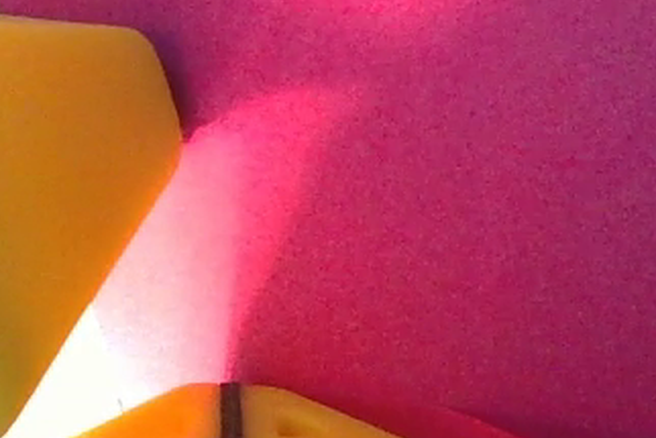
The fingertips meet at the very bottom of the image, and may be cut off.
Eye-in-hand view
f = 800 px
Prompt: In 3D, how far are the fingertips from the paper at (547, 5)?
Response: 2.3 inches.

